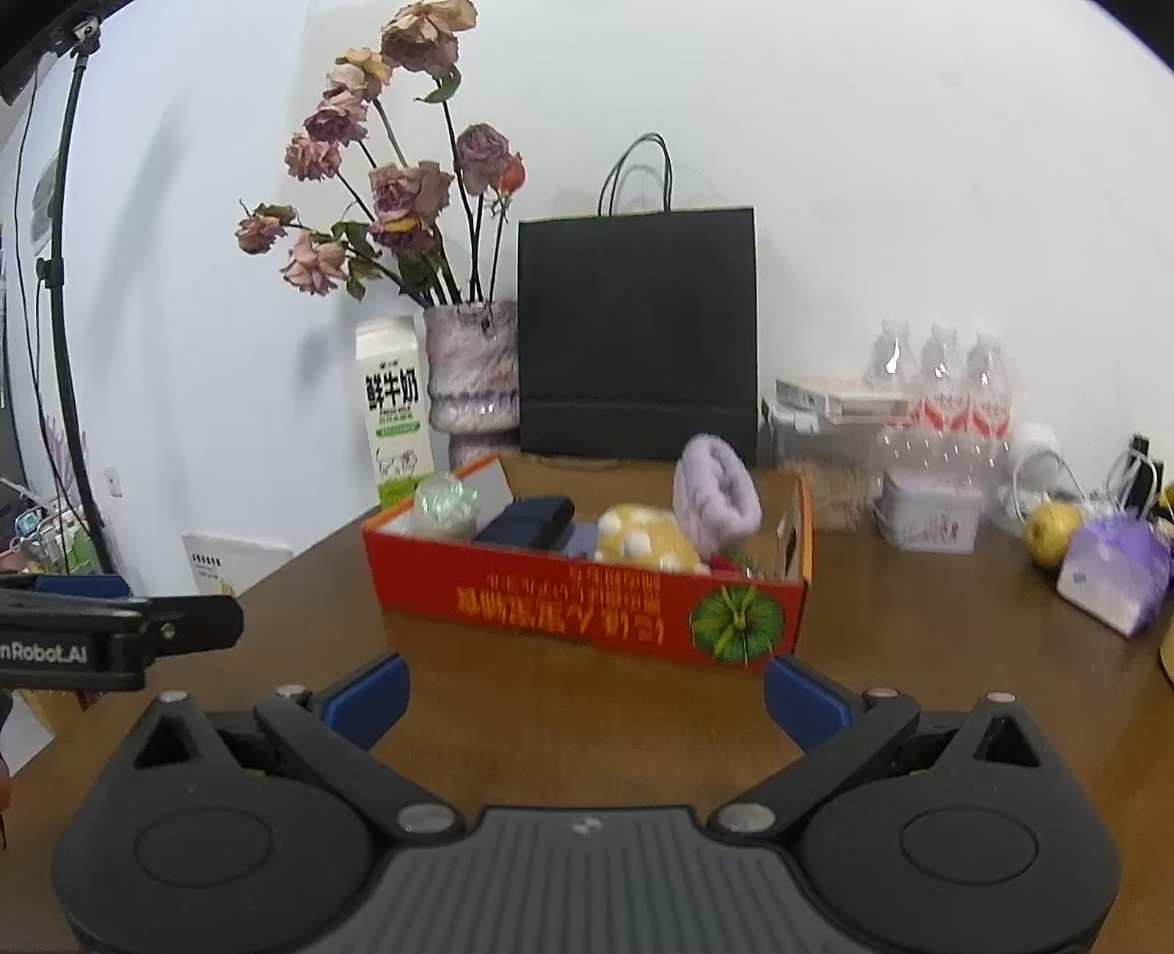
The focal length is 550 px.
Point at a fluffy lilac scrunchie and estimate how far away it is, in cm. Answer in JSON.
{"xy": [715, 498], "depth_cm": 39.1}
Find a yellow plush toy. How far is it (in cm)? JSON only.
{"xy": [637, 534], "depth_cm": 38.2}
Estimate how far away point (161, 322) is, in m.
0.84
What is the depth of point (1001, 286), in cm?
46.1
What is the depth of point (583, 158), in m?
0.55
